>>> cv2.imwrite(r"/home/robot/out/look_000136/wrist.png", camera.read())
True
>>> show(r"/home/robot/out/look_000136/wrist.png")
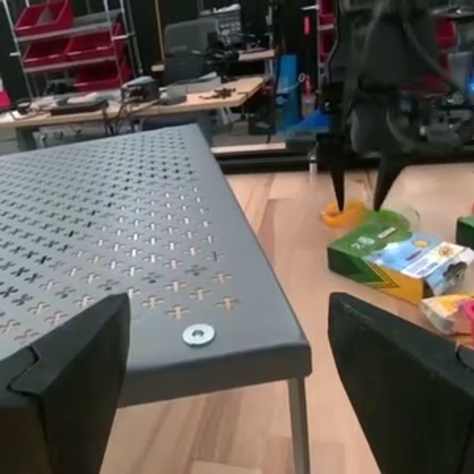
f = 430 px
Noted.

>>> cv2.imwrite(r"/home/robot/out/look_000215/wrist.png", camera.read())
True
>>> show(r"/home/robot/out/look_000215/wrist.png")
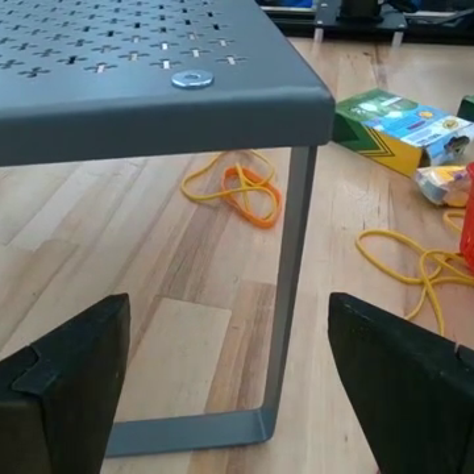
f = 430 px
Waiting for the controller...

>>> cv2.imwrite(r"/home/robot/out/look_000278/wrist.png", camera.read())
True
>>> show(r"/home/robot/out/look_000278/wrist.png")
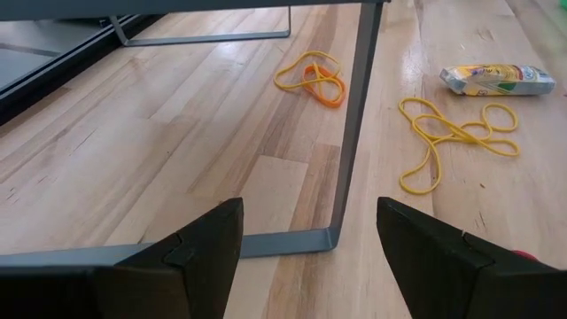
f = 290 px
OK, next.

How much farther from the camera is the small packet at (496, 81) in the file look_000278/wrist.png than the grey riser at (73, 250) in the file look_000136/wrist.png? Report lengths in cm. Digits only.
9
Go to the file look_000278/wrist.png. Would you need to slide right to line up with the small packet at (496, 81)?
yes
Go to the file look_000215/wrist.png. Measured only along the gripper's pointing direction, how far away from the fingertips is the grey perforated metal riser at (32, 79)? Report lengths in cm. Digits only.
1
